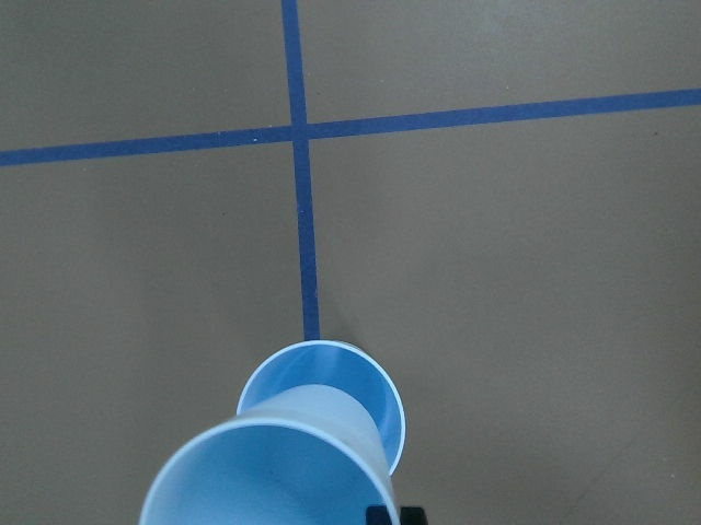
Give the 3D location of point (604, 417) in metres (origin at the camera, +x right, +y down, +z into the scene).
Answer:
(0.152, 0.094, 0.302)

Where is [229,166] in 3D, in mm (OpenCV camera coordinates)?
(-77, -60, 321)

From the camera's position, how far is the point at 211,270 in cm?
32.0

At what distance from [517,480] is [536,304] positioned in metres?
0.107

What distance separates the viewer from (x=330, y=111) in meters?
0.318

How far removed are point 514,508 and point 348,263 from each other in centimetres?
17.9

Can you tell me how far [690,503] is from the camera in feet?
0.976

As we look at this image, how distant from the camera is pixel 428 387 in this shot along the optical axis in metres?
0.309

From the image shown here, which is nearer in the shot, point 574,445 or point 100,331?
point 574,445

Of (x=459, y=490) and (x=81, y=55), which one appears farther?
(x=81, y=55)

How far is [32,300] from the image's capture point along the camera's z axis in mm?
327

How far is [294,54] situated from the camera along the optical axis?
32.0 cm

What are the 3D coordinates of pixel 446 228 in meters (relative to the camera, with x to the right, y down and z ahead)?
(0.059, -0.020, 0.311)

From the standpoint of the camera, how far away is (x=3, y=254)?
329 mm

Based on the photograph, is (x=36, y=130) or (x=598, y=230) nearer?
(x=598, y=230)

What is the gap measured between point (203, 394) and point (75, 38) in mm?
247

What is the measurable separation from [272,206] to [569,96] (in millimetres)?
195

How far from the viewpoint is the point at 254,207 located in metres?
0.319

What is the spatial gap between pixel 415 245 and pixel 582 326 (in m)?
0.111

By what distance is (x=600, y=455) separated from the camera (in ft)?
0.990

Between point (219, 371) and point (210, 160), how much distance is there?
0.134m
